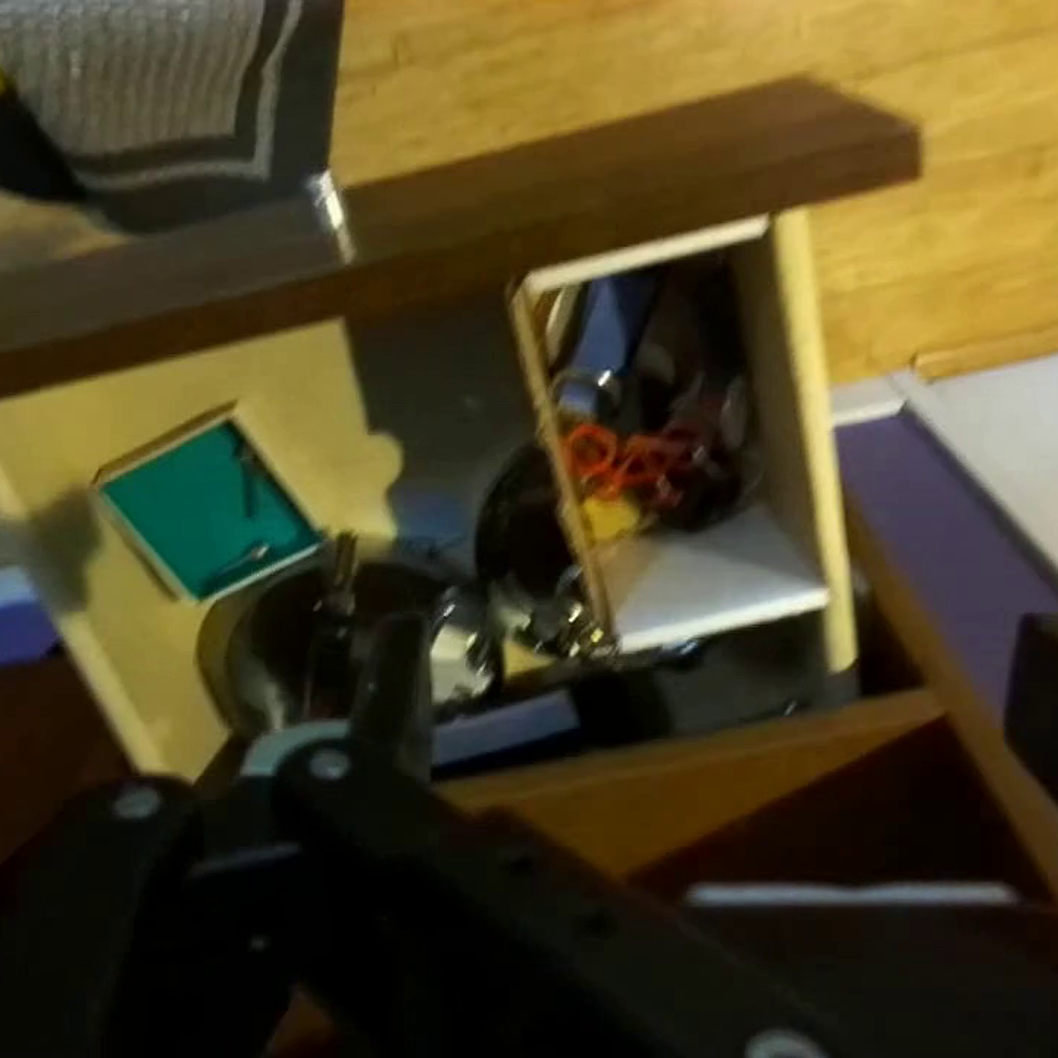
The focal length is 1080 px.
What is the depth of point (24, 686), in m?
0.959
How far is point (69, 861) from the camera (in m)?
0.099
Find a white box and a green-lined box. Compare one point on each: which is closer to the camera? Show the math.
White box: at (723, 581), depth: about 40.4 cm
Green-lined box: at (209, 509), depth: about 46.0 cm
Comparison: 40.4 < 46.0
Closer: white box
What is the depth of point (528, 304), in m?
0.373
